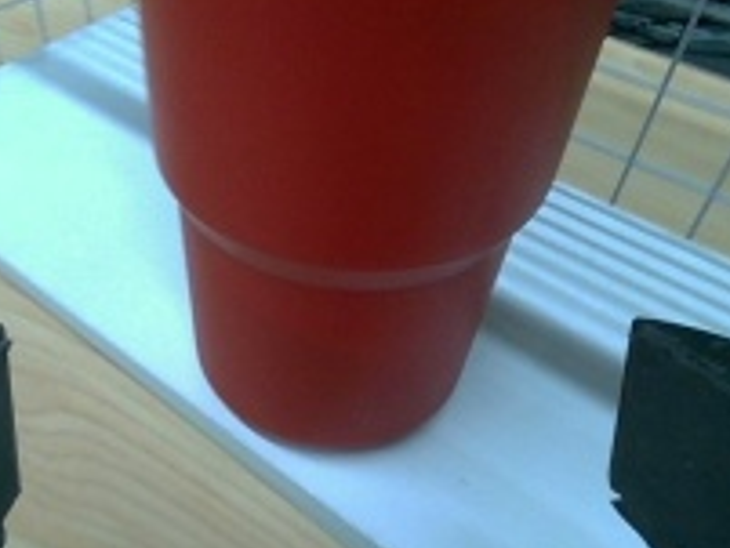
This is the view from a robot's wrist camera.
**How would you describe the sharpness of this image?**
Somewhat soft and slightly blurry

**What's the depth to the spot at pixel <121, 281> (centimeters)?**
The depth of the spot at pixel <121, 281> is 23.5 cm.

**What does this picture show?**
A red tumbler-like cup stands on a white board on a wooden surface, with dark gripper fingers at the edges of the view.

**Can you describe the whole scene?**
A red cup with a narrower lower section stands on a white surface, and its top is cut off by the frame. The white surface rests on light wood, with thin wire mesh behind it and striped shadows falling across it. Dark gripper fingers show at the left and right edges.

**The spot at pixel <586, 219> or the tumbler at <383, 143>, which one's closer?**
Weighing the tumbler at <383, 143> against the spot at pixel <586, 219> for camera distance, the nearer is the tumbler at <383, 143>.

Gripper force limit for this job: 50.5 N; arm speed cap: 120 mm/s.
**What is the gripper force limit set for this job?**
The gripper force limit is 50.5 N.

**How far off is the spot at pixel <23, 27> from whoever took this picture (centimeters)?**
The scene depth at the spot at pixel <23, 27> is 36.2 cm.

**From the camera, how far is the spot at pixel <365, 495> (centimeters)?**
Along the camera's viewing axis, the spot at pixel <365, 495> is 19.2 cm out.

